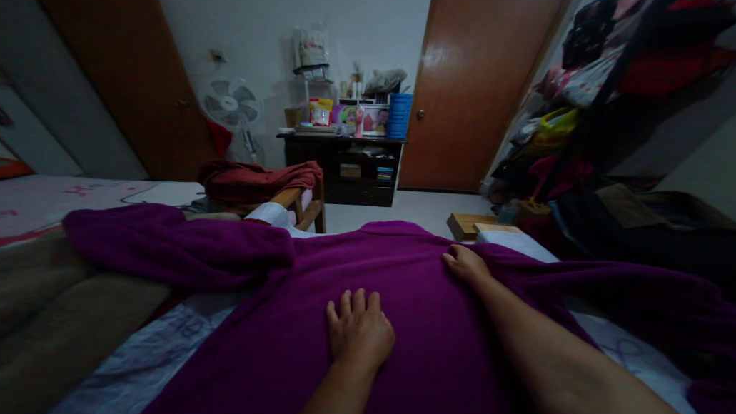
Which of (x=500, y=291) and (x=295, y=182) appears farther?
(x=295, y=182)

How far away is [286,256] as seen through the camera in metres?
0.40

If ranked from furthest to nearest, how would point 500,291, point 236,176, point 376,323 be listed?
point 236,176 → point 500,291 → point 376,323

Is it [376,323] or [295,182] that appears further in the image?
[295,182]

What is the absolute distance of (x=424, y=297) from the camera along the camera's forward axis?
0.39 metres

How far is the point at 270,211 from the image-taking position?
51.4cm

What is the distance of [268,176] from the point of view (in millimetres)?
708

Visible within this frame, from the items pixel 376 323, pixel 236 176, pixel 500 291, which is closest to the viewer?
pixel 376 323

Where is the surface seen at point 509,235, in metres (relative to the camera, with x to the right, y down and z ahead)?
(0.369, 0.102, 0.582)

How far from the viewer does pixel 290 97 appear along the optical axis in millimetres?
1669

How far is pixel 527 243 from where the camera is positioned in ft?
1.83

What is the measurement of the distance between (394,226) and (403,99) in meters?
1.28

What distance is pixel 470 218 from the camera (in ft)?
3.69

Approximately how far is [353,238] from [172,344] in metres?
0.38

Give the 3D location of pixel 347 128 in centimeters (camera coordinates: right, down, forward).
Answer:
(-14.8, -72.7, 162.3)

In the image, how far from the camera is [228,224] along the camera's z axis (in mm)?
354

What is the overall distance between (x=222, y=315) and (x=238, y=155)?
7.595 ft

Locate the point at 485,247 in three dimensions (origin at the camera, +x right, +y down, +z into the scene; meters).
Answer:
(0.282, 0.131, 0.533)

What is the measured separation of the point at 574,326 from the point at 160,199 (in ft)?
4.41

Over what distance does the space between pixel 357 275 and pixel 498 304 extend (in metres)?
0.25

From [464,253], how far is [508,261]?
90 mm

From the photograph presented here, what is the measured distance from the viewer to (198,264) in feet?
0.92
